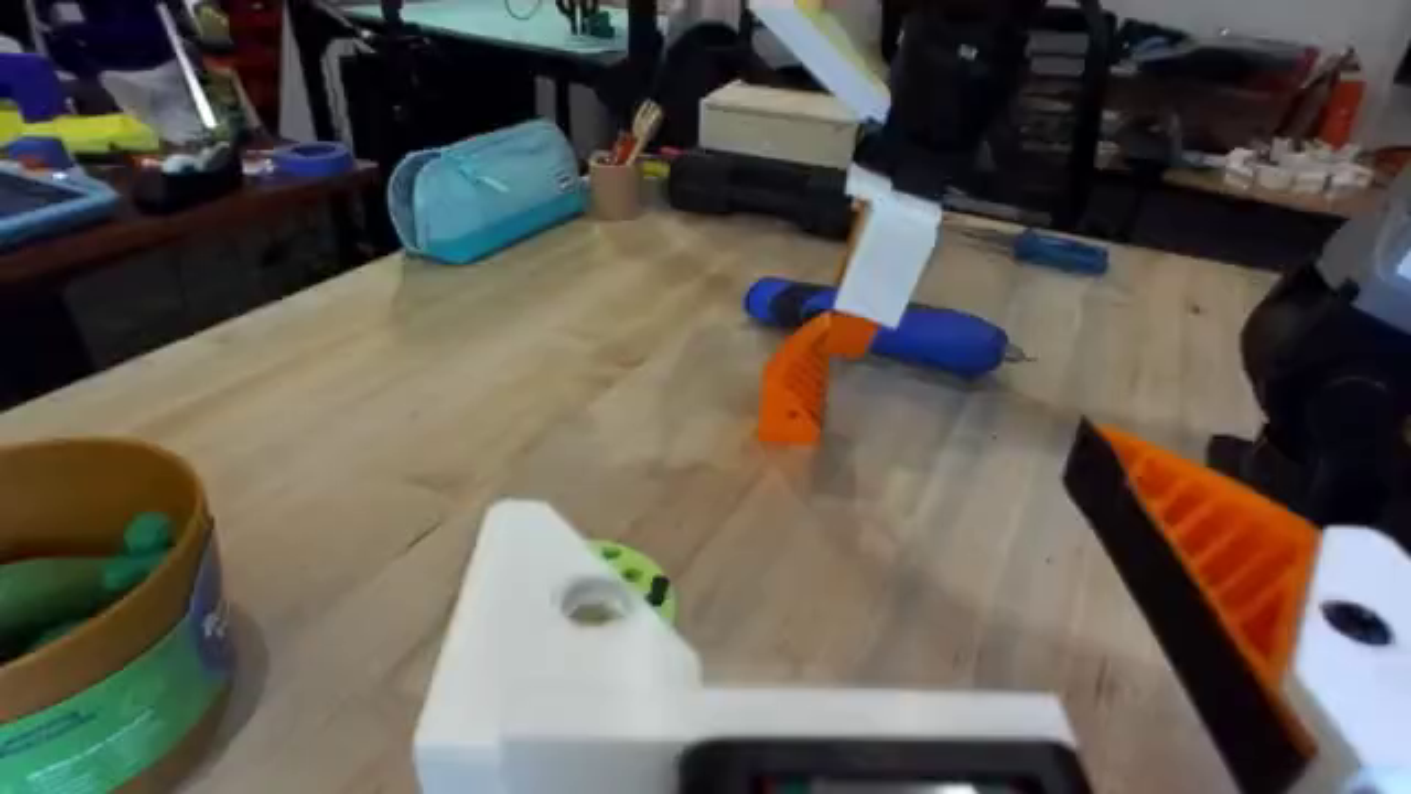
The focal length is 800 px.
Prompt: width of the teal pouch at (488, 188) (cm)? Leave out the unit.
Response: 10.3

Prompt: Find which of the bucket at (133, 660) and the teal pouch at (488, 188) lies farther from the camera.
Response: teal pouch

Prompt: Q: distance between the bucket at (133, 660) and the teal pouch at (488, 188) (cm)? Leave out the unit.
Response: 57.4

